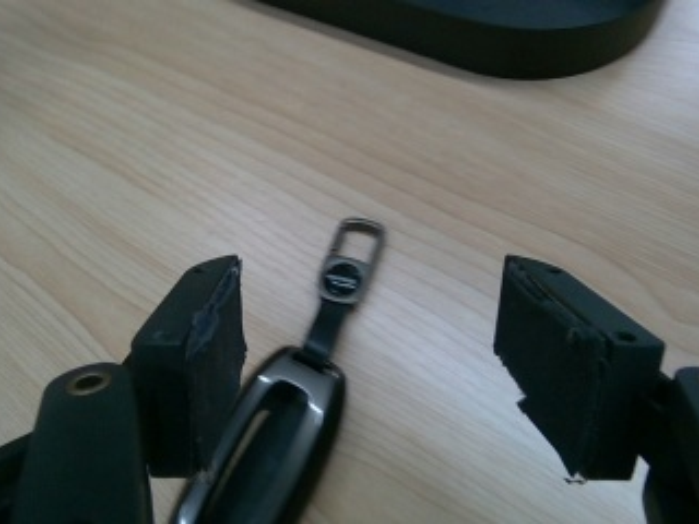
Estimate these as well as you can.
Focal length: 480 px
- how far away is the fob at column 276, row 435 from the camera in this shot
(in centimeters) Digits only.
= 16
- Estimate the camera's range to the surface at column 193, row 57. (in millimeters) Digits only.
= 283
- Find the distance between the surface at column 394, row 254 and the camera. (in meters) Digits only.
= 0.21
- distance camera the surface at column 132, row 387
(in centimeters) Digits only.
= 6
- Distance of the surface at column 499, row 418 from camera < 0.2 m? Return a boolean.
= True
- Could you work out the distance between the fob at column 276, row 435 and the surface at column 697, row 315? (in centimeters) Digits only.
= 16
